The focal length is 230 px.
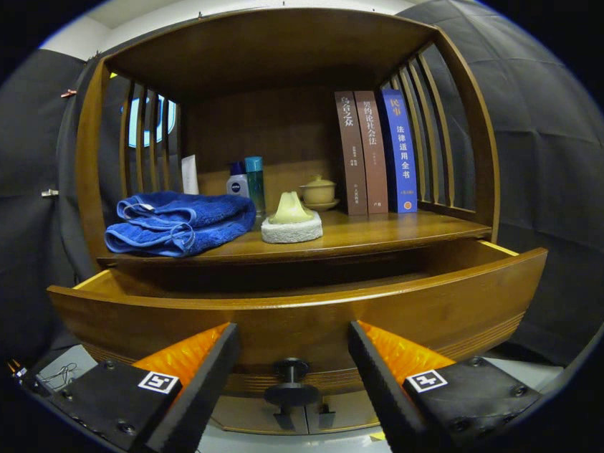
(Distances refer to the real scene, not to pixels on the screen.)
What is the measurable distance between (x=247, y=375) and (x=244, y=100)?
623mm

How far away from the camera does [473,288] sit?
0.439 feet

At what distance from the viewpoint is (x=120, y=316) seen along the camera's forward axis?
126mm

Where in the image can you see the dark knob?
[291, 388]

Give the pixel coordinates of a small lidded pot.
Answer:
[319, 191]

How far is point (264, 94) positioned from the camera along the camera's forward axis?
500 mm

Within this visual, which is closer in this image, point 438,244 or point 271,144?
point 438,244

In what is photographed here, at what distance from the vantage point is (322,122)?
1.705ft

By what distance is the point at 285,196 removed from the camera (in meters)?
0.284

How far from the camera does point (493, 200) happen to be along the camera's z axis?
21.5cm

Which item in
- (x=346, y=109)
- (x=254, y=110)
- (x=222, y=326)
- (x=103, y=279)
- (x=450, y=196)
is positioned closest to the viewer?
(x=222, y=326)

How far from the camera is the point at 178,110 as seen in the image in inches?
18.73

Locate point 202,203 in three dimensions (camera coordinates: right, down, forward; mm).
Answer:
(-132, -36, 292)

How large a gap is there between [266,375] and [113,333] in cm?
13.7

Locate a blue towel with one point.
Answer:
(179,222)

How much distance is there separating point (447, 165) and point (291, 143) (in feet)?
1.168

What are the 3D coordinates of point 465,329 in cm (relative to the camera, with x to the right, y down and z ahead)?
(13.4, 9.4, 13.8)

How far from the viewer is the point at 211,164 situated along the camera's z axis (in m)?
0.536

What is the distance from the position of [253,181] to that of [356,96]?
283 millimetres

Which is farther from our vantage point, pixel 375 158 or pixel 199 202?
pixel 375 158
